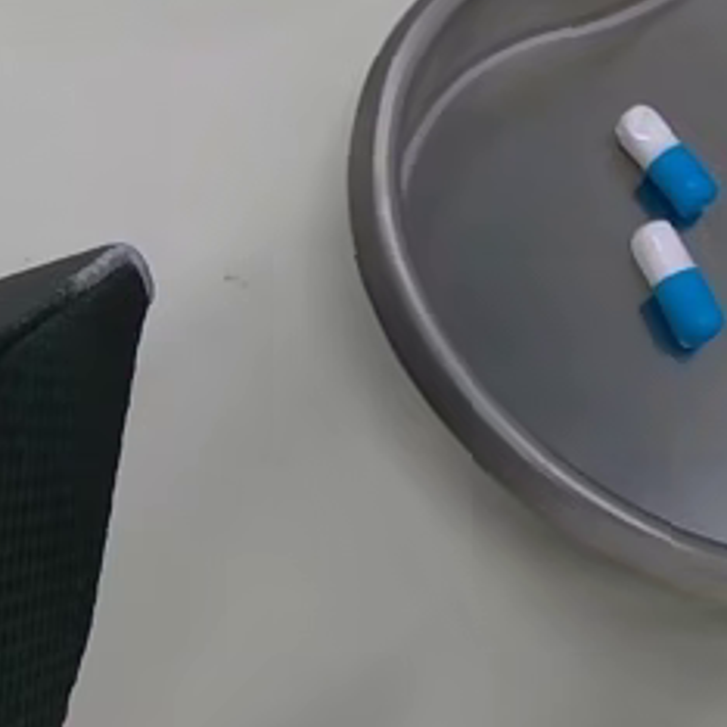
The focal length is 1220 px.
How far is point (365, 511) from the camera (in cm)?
16.5
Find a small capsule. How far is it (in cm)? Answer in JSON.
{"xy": [681, 296], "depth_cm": 18.0}
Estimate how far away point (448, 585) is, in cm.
16.3
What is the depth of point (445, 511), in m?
0.17
